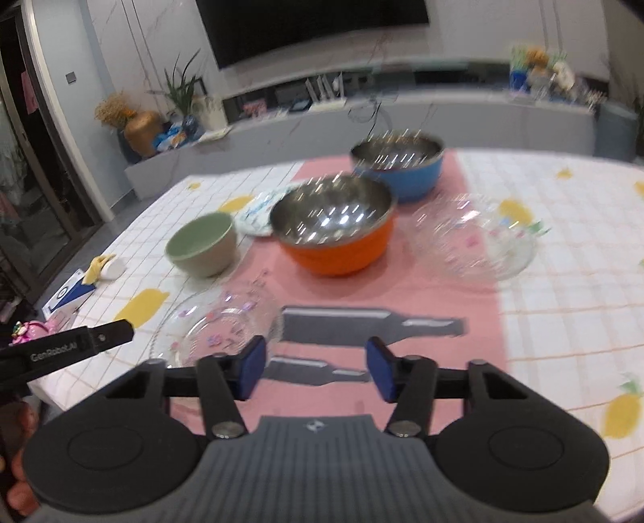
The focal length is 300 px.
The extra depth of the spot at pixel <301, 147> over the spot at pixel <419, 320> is 1.257 m.
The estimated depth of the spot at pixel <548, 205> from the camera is 0.311 m.
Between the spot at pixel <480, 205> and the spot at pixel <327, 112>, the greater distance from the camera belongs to the spot at pixel <327, 112>.
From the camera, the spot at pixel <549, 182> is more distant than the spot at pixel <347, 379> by 0.126 m.
